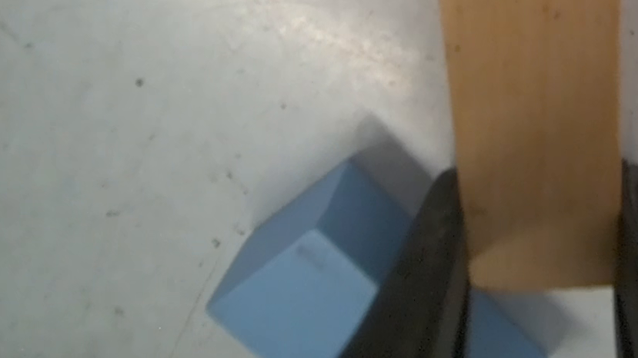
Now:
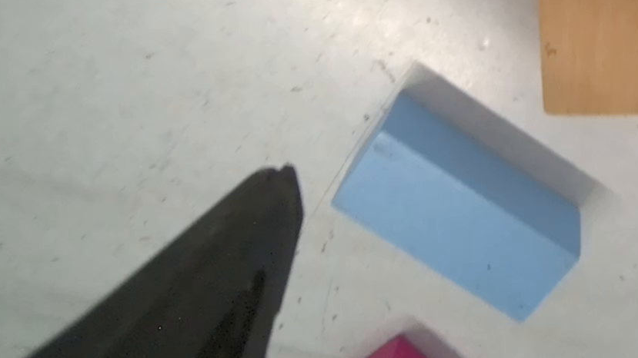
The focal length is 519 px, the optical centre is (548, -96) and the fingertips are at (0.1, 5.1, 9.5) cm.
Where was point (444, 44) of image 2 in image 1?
[312, 133]
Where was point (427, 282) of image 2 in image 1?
out of view
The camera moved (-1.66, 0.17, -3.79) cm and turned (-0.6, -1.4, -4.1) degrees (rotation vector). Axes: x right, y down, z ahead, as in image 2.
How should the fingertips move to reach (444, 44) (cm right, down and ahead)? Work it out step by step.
In image 1: (312, 133)
Lens distortion: small
With the camera's turn undone = (312, 133) rotated by (0.6, 1.4, 4.1) degrees = (313, 107)
Parallax in x = 313 - 444 = -131 px
Pixels from centre = 313 - 548 = -235 px
Depth = (focal length * move right - pixels from centre * move ahead) / parallax = (519 * (-1.66) - (-235) * (-3.79)) / (-131) = (-861.54 - 890.65) / (-131) = -1752.19 / (-131) = 13.4 cm
Right of the camera ~ -2.7 cm
Down from the camera ~ 3.4 cm
Offset = (right, down, depth) - fingertips = (-2.7, 3.4, 13.4) - (0.1, 5.1, 9.5) = (-2.8, -1.7, 3.9) cm
Between the fingers? no
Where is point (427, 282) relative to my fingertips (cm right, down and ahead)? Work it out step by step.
In image 1: out of view, so can't triangulate
Estimated depth ~ 15.4 cm
Right of the camera ~ -3.6 cm
Down from the camera ~ 10.5 cm
Offset = (right, down, depth) - fingertips = (-3.6, 10.5, 15.4) - (0.1, 5.1, 9.5) = (-3.7, 5.4, 5.9) cm
Between the fingers? no
